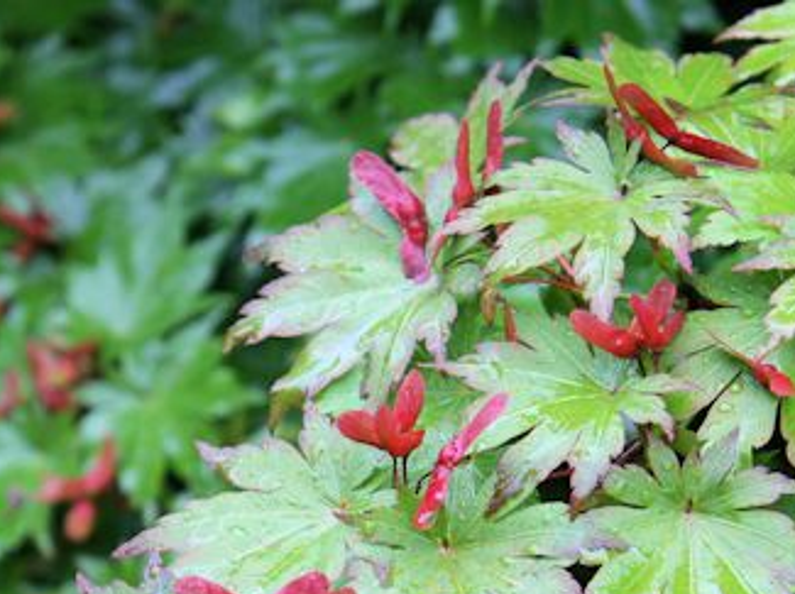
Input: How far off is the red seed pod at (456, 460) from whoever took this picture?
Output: About 0.504 m.
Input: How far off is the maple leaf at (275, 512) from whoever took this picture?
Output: About 0.526 m.
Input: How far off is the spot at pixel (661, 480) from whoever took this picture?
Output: About 0.515 m.
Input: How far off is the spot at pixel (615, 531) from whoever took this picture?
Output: About 0.507 m.
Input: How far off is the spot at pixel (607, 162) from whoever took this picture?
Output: About 0.552 m.
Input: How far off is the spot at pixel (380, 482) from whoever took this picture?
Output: About 0.533 m.
